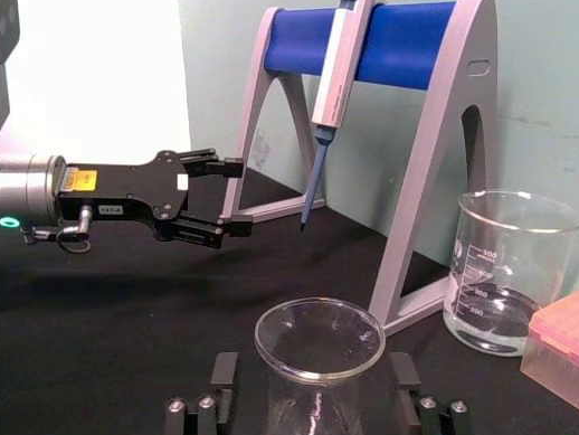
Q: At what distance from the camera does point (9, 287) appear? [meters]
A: roughly 0.444 meters
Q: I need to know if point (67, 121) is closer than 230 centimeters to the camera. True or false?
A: true
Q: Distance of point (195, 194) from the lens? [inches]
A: roughly 28.1 inches
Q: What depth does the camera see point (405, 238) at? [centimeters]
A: roughly 35.5 centimeters
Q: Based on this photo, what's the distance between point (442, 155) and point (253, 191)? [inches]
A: roughly 16.8 inches
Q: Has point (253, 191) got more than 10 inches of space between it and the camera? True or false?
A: true
